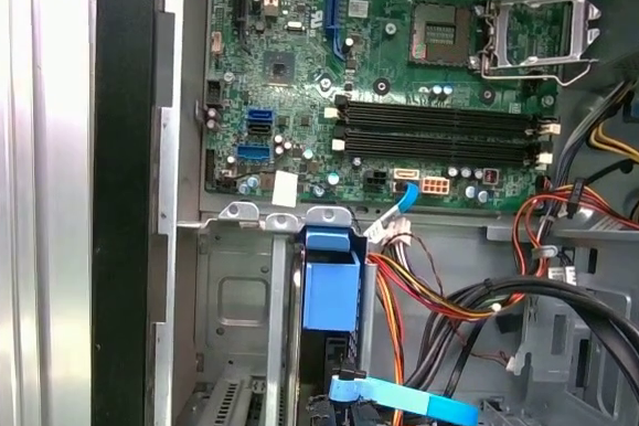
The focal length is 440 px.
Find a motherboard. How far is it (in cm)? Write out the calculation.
Pixel: (355, 92)
Endpoints: (206, 86), (555, 104)
Size in pixels = √((555 - 206)² + (104 - 86)²) = 349 px
Real size ≈ 25.2 cm
Distance = focal length · real size / size in pixels = 440 · 25.2 / 349 = 31.8 cm
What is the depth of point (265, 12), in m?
0.30
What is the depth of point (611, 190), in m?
0.34
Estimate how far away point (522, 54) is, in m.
0.31
